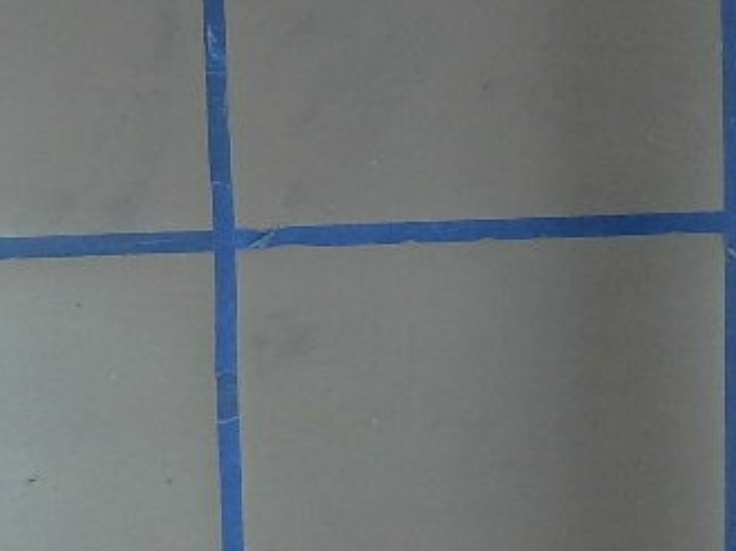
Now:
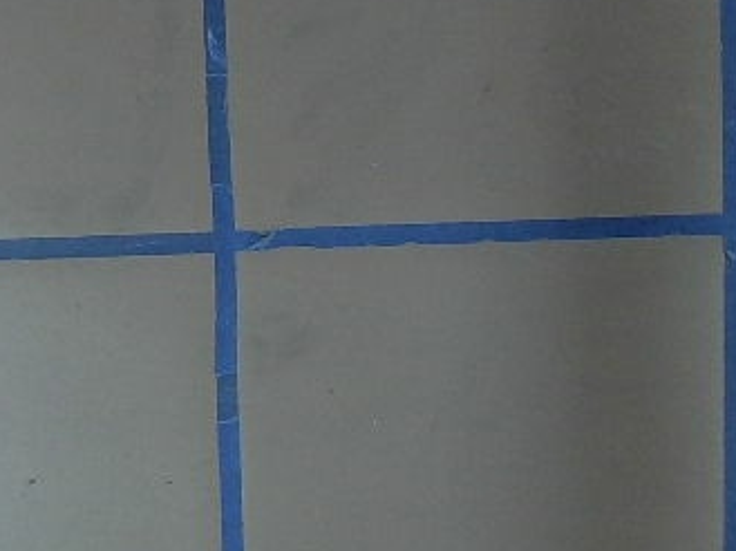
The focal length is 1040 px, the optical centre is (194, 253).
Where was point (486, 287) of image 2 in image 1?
[487, 286]
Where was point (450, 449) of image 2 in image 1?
[451, 447]
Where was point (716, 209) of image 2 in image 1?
[718, 207]
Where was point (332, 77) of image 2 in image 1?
[332, 75]
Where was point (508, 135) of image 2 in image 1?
[509, 133]
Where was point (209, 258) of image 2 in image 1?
[209, 256]
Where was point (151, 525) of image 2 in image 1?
[151, 524]
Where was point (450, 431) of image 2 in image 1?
[451, 429]
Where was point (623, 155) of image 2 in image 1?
[623, 153]
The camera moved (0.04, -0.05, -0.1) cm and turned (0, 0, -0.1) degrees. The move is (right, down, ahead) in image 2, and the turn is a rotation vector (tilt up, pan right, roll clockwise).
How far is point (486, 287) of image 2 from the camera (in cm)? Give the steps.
Match in image 1: (487, 286)
Lens distortion: small
Without the rotation = (487, 286) rotated by (0, 0, 0.1) degrees = (487, 287)
Parallax in x = 487 − 486 = 1 px, too small to triangulate
Estimated depth ≈ 48.6 cm
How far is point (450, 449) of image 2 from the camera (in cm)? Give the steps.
Match in image 1: (451, 447)
Lens distortion: small
Without the rotation = (451, 447) rotated by (0, 0, 0.1) degrees = (451, 447)
Parallax in y = 447 − 449 = -2 px, too small to triangulate
Estimated depth ≈ 49.0 cm
